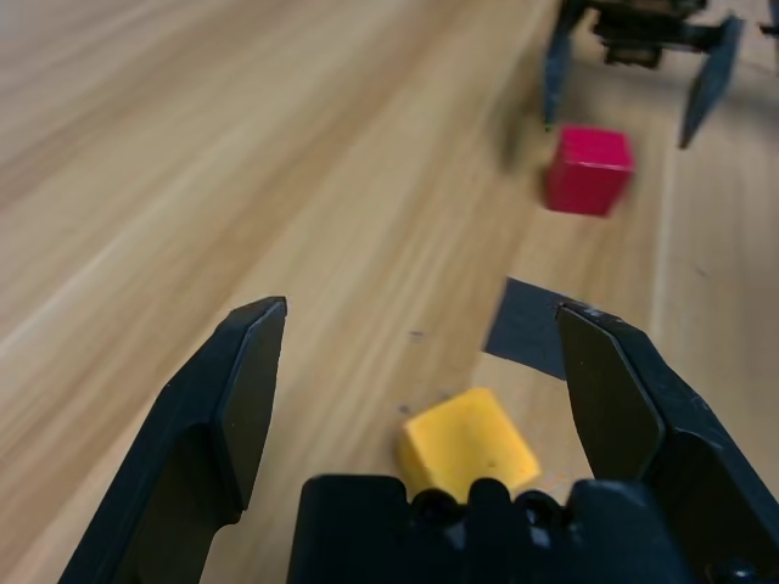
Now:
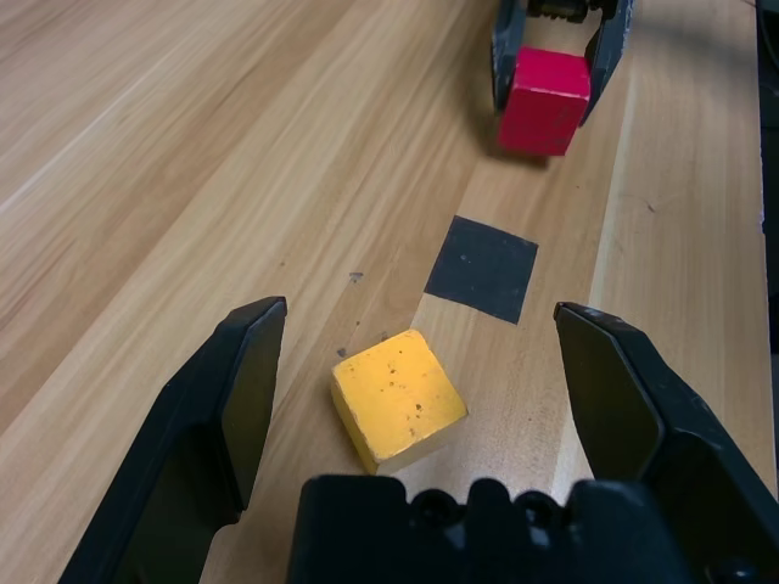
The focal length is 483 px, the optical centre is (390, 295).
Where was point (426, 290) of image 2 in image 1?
[484, 349]
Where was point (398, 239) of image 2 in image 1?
[454, 299]
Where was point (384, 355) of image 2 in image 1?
[450, 411]
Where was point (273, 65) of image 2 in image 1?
[331, 139]
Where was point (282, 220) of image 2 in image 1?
[344, 281]
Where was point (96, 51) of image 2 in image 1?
[174, 128]
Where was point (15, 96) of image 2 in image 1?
[103, 168]
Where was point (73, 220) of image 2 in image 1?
[151, 279]
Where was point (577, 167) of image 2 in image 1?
[624, 232]
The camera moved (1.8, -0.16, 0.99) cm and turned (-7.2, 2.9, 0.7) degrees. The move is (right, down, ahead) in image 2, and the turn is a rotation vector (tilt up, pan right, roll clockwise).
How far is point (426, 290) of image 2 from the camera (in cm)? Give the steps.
In image 1: (484, 349)
Lens distortion: small
Corrected for the turn = (484, 349) rotated by (7.2, -2.9, -0.7) degrees = (459, 287)
Parallax in x = 459 − 426 = 33 px
Pixels from centre = 459 − 390 = 69 px
Depth = (focal length × move right − pixels from centre × move ahead) / parallax = (483 × 1.8 − 69 × 0.99) / 33 = (869.4 − 68.31) / 33 = 801.09 / 33 = 24.3 cm
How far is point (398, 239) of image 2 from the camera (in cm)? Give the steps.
In image 1: (454, 299)
Lens distortion: small
Corrected for the turn = (454, 299) rotated by (7.2, -2.9, -0.7) degrees = (429, 238)
Parallax in x = 429 − 398 = 31 px
Pixels from centre = 429 − 390 = 39 px
Depth = (focal length × move right − pixels from centre × move ahead) / parallax = (483 × 1.8 − 39 × 0.99) / 31 = (869.4 − 38.61) / 31 = 830.79 / 31 = 26.8 cm
